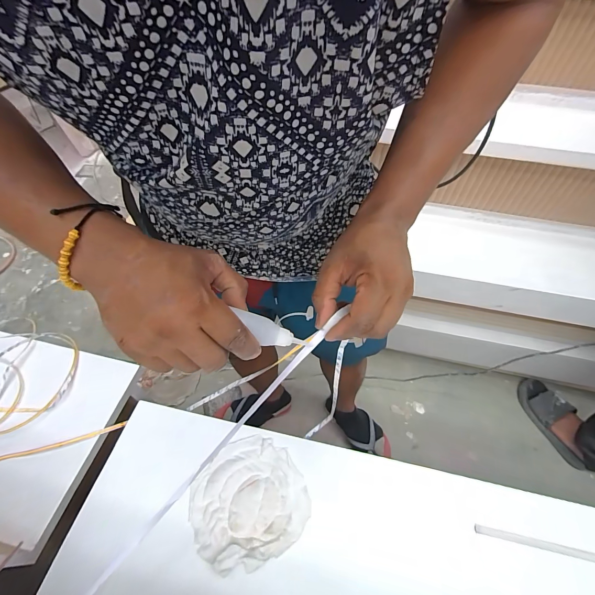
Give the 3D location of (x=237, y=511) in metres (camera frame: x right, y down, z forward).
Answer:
(-0.099, 0.351, 0.505)

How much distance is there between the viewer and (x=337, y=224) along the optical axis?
41.4 centimetres

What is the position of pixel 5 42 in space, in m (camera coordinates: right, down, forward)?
(-0.153, -0.133, 0.161)

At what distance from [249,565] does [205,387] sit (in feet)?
2.251

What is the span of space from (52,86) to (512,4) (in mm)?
337

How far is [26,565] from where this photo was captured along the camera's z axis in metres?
0.478

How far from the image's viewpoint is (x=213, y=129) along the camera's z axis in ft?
0.636

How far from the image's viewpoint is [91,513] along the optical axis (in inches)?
20.52

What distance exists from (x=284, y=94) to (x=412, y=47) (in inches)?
3.32

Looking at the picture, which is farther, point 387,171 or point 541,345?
point 541,345

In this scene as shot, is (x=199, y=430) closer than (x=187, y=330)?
No

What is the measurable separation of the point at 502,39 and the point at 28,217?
0.402m

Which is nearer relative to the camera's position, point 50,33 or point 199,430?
point 50,33

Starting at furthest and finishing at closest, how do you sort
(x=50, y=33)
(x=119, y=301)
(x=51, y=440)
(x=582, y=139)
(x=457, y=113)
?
(x=582, y=139), (x=51, y=440), (x=457, y=113), (x=119, y=301), (x=50, y=33)

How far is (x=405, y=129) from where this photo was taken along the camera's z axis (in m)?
0.294

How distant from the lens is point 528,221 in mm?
890

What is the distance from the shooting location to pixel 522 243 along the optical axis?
863 millimetres

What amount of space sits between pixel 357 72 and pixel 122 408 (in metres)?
0.699

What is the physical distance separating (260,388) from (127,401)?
16.11 inches

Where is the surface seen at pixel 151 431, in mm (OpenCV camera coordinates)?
(-291, 267, 617)

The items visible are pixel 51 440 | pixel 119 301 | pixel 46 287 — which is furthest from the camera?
pixel 46 287

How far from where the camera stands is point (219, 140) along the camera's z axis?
0.653 ft

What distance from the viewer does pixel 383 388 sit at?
1.110 meters
